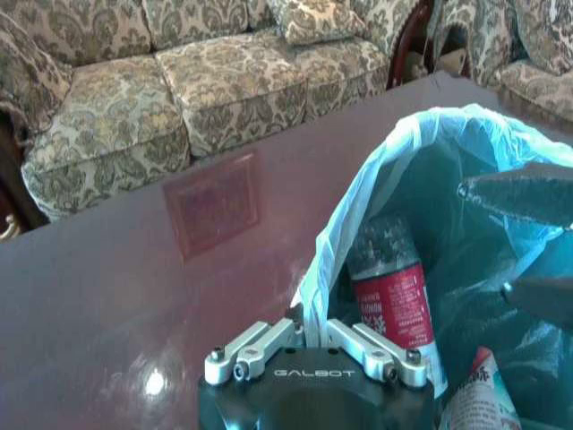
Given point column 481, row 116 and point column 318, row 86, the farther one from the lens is point column 318, row 86.
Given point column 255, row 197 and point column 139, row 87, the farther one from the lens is point column 139, row 87.
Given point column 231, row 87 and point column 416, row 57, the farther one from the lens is point column 416, row 57.
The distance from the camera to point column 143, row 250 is 631 mm.
